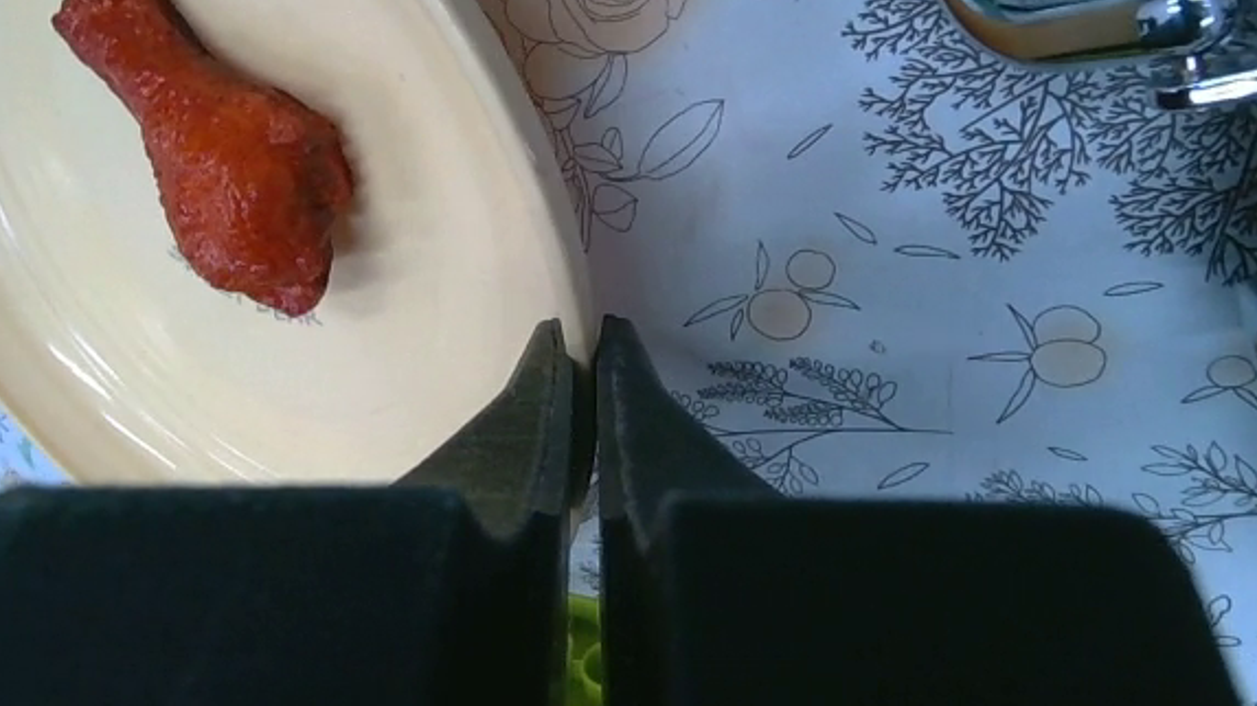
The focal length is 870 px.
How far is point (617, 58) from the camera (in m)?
0.150
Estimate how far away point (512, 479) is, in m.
0.080
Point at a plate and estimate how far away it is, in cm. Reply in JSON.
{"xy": [27, 25], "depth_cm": 18.0}
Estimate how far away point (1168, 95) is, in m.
0.095
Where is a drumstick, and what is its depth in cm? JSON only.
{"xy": [213, 156], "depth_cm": 14.2}
